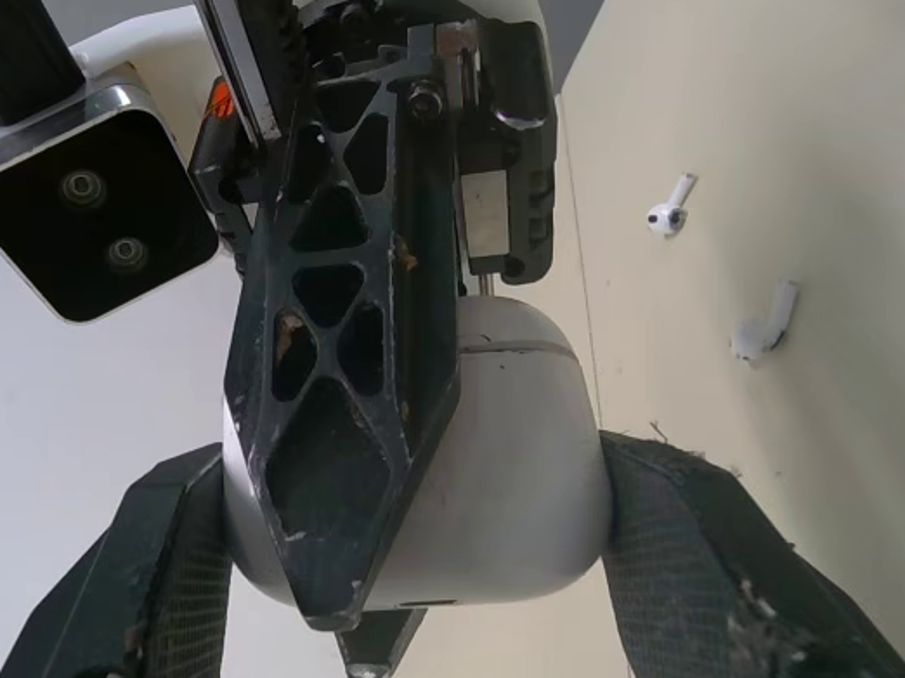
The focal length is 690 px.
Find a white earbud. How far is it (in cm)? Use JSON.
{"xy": [758, 337], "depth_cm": 27.6}
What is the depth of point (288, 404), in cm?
7.4
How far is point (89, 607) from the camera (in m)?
0.066
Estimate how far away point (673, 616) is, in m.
0.075
